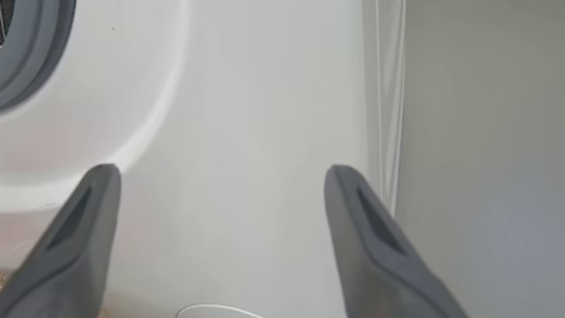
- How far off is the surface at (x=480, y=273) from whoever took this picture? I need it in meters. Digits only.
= 0.529
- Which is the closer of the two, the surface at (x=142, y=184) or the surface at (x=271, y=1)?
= surface at (x=271, y=1)
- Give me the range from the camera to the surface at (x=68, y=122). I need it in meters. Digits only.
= 0.309
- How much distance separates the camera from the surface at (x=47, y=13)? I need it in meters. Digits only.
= 0.249
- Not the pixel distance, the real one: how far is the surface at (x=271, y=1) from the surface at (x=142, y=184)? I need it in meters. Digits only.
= 0.152
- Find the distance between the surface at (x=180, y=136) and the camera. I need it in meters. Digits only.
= 0.266
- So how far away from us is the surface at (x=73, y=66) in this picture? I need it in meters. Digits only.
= 0.276
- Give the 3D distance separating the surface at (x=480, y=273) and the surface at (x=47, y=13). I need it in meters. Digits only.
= 0.454
